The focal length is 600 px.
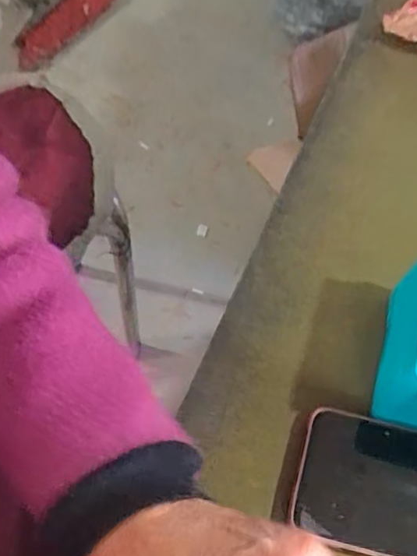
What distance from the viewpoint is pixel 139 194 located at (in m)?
1.322

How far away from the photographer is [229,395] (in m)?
0.348

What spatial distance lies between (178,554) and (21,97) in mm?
695

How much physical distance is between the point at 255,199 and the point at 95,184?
649 millimetres

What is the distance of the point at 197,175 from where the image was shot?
4.559 ft

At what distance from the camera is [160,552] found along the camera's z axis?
0.595 feet

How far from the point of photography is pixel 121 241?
0.797 m

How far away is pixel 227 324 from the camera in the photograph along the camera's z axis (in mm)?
380

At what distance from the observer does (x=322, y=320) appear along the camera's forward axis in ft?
1.260

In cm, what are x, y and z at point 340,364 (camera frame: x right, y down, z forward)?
(8.2, 5.5, 36.4)

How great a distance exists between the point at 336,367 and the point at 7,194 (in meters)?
0.206

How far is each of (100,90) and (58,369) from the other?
4.395ft

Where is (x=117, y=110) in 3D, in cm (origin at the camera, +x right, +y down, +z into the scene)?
(-19.9, -34.5, 146.2)

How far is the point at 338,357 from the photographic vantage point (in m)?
0.368

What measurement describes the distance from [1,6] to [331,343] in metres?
1.559

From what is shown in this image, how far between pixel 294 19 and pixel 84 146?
100.9 cm

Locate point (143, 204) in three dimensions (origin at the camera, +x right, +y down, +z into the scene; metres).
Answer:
(-0.130, -0.134, 1.301)

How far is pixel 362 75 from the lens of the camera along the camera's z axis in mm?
510
